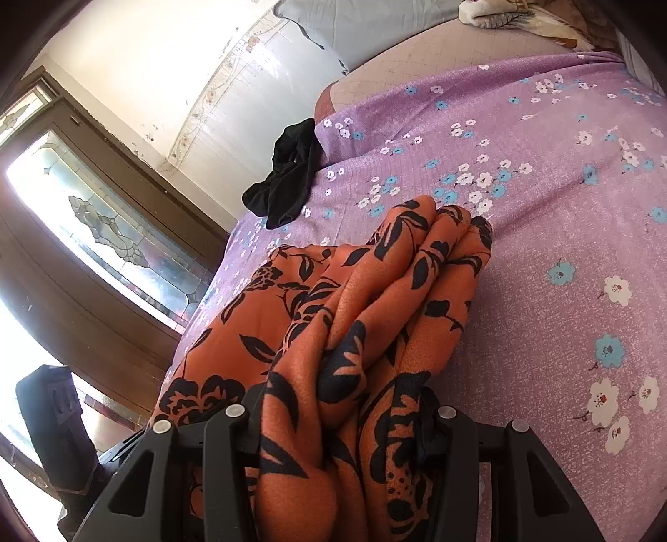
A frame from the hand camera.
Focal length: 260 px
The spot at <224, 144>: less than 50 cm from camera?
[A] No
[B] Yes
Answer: A
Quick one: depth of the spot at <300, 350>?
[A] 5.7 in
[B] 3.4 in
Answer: B
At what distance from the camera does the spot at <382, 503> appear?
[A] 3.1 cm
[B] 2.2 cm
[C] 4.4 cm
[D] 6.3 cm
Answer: D
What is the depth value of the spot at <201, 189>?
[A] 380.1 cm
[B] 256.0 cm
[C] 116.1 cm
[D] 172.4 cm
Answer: C
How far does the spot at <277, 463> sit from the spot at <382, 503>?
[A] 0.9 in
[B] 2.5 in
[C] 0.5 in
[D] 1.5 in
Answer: D
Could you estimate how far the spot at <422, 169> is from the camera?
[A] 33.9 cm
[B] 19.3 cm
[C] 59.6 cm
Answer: A
